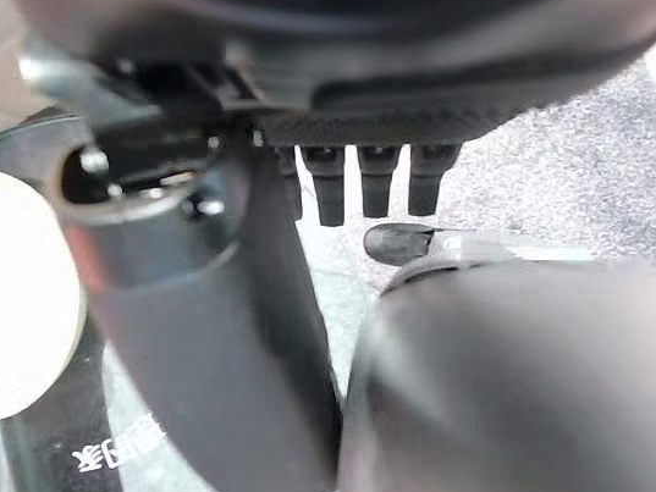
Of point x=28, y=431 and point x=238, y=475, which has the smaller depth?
point x=238, y=475
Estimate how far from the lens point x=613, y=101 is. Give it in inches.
19.3 in
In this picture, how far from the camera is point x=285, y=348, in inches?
2.7 in
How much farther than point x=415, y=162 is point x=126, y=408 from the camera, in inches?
7.5 in
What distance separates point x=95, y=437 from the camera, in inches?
12.5 in
